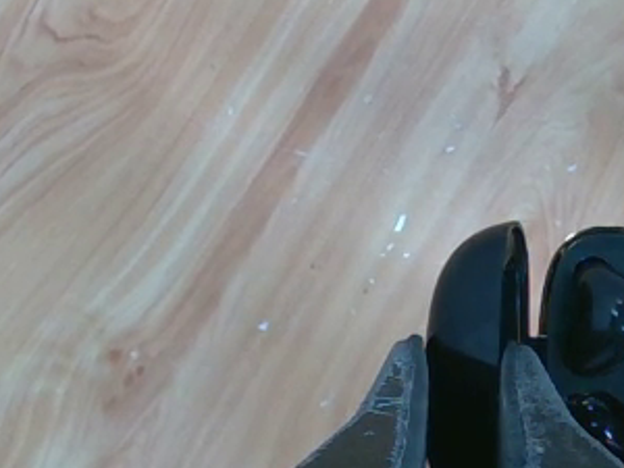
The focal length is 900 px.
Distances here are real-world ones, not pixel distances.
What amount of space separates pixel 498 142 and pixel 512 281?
255 mm

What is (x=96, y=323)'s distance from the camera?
375mm

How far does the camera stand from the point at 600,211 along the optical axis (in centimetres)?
38.1

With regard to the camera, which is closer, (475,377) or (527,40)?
(475,377)

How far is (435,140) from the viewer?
1.257 ft

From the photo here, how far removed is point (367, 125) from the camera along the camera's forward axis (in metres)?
0.38

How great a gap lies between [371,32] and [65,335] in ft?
0.57

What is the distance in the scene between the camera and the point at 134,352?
374mm

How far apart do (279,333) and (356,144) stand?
8.5 cm

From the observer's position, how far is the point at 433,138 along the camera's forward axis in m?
0.38

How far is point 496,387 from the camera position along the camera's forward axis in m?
0.13

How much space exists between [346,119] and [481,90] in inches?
2.36

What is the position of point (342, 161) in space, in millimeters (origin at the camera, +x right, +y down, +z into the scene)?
(14, -30, 382)

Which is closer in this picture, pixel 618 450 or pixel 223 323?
pixel 618 450

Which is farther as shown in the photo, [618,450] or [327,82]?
[327,82]

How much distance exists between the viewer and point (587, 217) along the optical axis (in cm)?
38.0

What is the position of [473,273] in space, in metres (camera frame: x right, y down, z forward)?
(0.025, 0.006, 0.140)

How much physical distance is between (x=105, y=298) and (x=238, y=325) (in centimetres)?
5.3

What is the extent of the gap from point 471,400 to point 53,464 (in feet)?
0.89

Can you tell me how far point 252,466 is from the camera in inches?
14.56

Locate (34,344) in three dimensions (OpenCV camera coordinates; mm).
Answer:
(-106, 43, 374)
